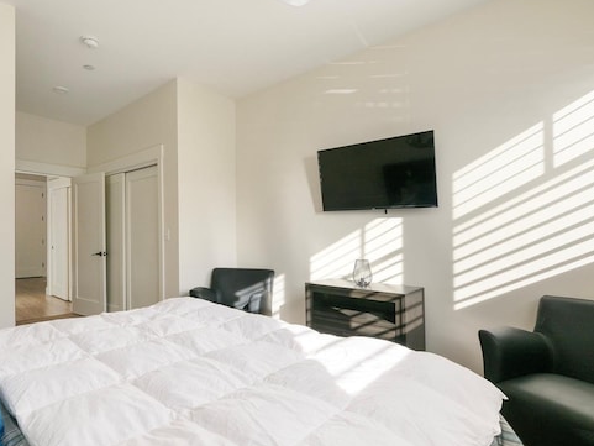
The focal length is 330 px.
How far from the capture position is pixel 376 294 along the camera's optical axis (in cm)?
257

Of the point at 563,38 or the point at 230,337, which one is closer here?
the point at 230,337

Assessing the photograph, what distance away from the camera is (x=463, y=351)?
2.58 meters

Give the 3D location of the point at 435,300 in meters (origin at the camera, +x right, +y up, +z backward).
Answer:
(1.06, -0.61, -2.71)

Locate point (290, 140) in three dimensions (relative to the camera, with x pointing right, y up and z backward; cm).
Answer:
(-8, 87, -355)

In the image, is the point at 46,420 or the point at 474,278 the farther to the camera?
the point at 474,278

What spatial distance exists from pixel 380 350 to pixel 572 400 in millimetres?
962

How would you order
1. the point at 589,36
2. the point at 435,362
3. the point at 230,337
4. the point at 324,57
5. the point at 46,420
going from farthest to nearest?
the point at 324,57 > the point at 589,36 > the point at 230,337 > the point at 435,362 > the point at 46,420

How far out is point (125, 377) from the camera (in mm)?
1088

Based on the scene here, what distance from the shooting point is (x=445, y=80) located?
2.70m

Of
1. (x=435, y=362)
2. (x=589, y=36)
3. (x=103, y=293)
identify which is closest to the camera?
(x=435, y=362)

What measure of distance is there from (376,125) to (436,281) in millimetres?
1399

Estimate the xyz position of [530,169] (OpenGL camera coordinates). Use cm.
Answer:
(153, 35, -238)

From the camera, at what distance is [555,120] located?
7.56ft

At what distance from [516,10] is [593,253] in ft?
5.50

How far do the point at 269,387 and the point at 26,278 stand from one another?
9434mm

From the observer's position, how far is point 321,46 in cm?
298

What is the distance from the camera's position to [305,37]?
111 inches

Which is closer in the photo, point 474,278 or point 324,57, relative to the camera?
point 474,278

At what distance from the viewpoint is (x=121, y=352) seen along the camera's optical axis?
126 centimetres

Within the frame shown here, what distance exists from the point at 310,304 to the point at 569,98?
89.3 inches

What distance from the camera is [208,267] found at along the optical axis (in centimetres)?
361

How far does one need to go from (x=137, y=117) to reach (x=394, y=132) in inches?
115
